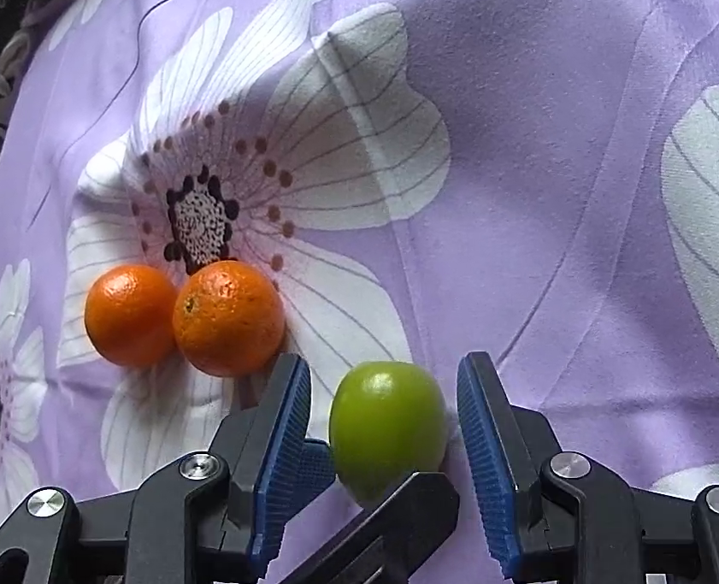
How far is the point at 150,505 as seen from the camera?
7.2 centimetres

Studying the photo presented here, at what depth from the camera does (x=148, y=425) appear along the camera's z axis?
228 mm

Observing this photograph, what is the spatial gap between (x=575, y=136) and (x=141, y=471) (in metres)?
0.226

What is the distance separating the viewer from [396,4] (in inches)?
6.08

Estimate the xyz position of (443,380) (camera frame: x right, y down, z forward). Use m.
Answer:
(0.025, 0.027, 0.154)

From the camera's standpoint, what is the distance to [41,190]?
0.372 m

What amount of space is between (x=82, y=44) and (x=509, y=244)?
44.9cm

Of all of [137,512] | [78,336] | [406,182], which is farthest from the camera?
[78,336]

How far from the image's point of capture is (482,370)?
109mm

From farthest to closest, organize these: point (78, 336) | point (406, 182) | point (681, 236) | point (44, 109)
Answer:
point (44, 109)
point (78, 336)
point (406, 182)
point (681, 236)

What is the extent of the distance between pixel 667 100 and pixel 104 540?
141mm

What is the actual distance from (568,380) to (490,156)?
0.070 m

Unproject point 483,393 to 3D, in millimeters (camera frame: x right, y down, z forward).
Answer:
(24, 21, 102)

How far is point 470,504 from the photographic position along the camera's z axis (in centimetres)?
13.9

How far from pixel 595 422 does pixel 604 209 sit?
0.183ft

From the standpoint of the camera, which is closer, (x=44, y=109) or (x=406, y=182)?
(x=406, y=182)

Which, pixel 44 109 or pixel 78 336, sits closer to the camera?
pixel 78 336

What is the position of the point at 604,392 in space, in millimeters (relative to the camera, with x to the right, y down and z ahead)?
(62, 27, 124)

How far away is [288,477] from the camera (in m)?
0.093

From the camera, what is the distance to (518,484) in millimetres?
76

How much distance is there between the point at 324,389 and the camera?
0.179 metres

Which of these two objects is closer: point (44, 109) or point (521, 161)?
point (521, 161)
